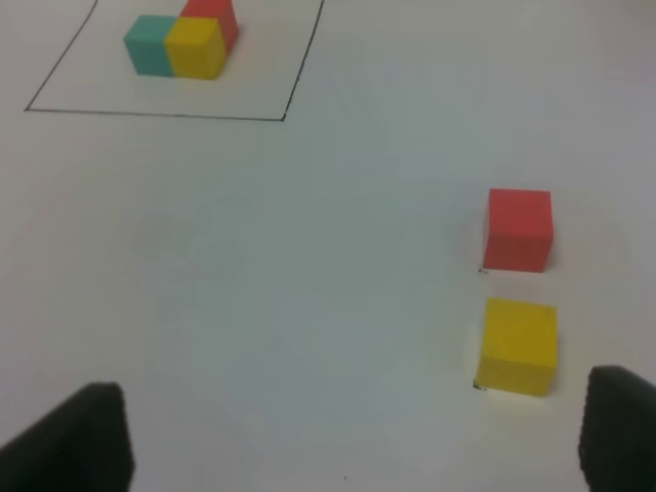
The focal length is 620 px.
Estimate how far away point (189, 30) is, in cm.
58.1
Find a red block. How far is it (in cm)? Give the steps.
Pixel: (518, 236)
Endpoints: (517, 269), (520, 191)
Span in the image = √((520 - 517)² + (269 - 191)²) = 78 px
True span ≈ 5.4 cm
Distance = focal length × true span / span in the image = 620 × 5.4 / 78 = 42.9 cm
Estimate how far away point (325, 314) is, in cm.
42.3
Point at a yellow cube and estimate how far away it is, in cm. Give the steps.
Pixel: (520, 338)
Endpoints: (513, 392), (527, 303)
Span in the image = √((527 - 513)² + (392 - 303)²) = 90 px
True span ≈ 5.4 cm
Distance = focal length × true span / span in the image = 620 × 5.4 / 90 = 37.2 cm
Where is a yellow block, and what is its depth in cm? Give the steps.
Pixel: (195, 45)
Endpoints: (166, 48), (224, 48)
Span in the image = 224 - 166 = 58 px
True span ≈ 5.5 cm
Distance = focal length × true span / span in the image = 620 × 5.5 / 58 = 58.8 cm
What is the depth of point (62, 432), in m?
0.10
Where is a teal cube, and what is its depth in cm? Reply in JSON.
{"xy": [147, 35], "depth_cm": 58.1}
